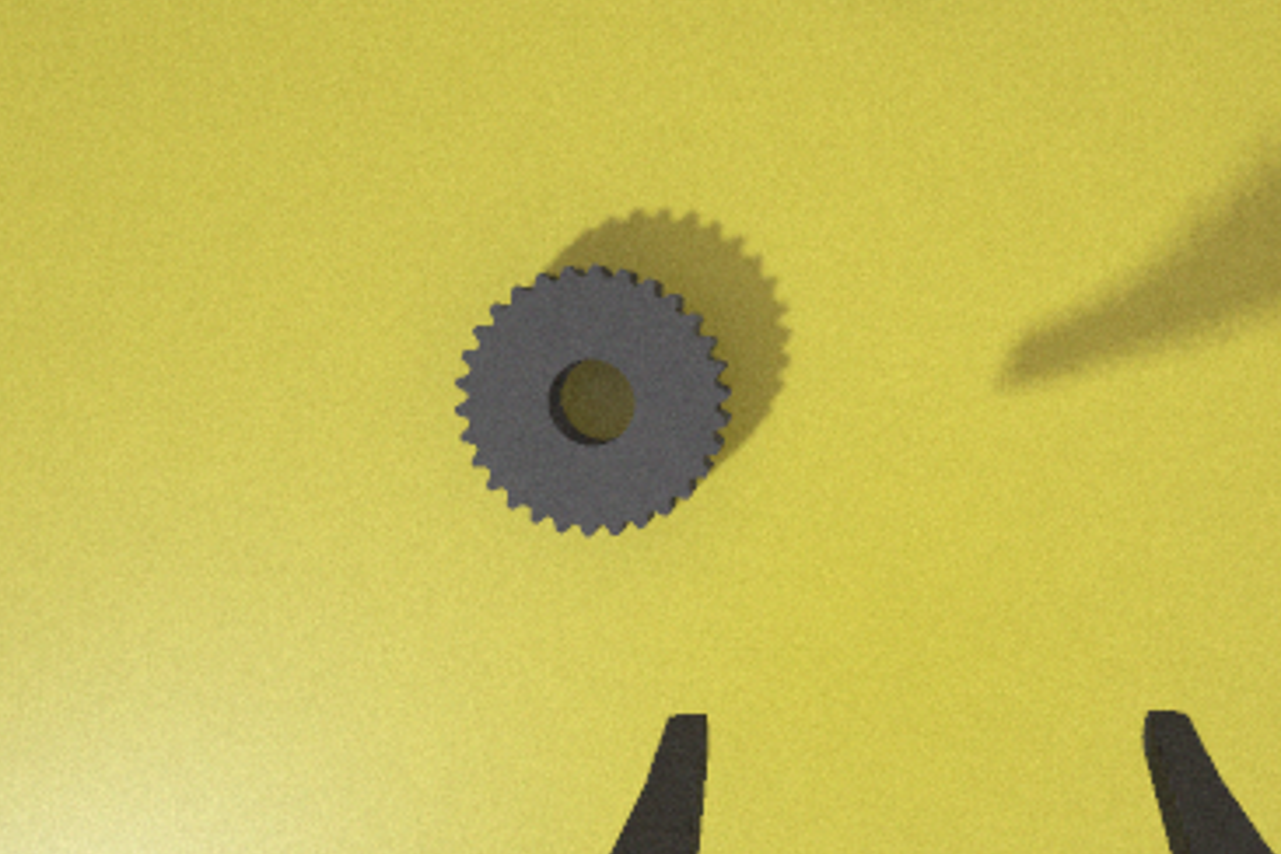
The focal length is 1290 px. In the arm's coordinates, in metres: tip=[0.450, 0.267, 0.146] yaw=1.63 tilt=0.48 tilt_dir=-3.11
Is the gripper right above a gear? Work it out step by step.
Gear: pixel (540, 425)
Where the gripper would land: (897, 623)
Gap right in the image ≈ -0.048 m
Gap up in the image ≈ 0.030 m
Image right, in the arm's axes = (cos(yaw), sin(yaw)) = (cos(1.63), sin(1.63)) = (-0.059, 0.998)
Image up, in the arm's axes = (-sin(yaw), cos(yaw)) = (-0.998, -0.059)
Move = gap right · image right + gap up · image up = -0.048 · (-0.059, 0.998) + 0.030 · (-0.998, -0.059) = (-0.027, -0.050) m
Target = tip + move = (0.450, 0.267) + (-0.027, -0.050) = (0.423, 0.217) m
Distance to move = √((-0.027)² + (-0.050)²) = 0.057 m
Lined up (within 0.02 m)? 0.057 ≥ 0.02, so no
